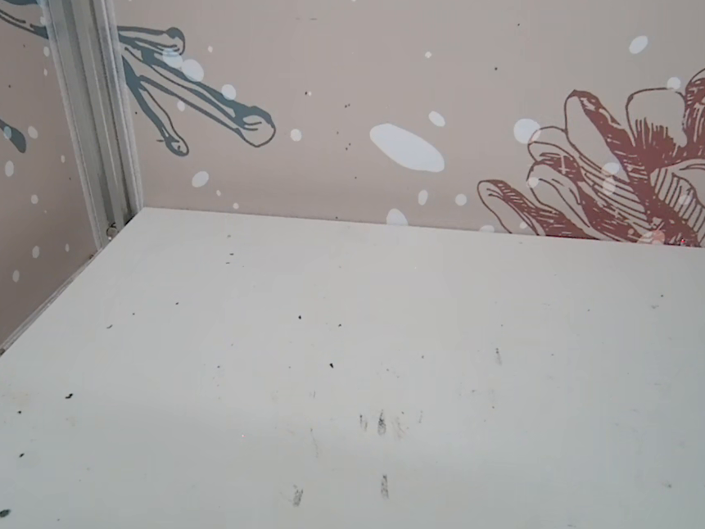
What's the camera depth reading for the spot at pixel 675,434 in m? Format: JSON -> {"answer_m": 0.295}
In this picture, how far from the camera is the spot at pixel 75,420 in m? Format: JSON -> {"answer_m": 0.270}
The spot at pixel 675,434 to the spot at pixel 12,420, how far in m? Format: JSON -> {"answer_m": 0.335}
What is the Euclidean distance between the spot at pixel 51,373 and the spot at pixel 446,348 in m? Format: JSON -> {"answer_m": 0.235}
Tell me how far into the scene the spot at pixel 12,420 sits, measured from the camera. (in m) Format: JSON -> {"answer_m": 0.266}
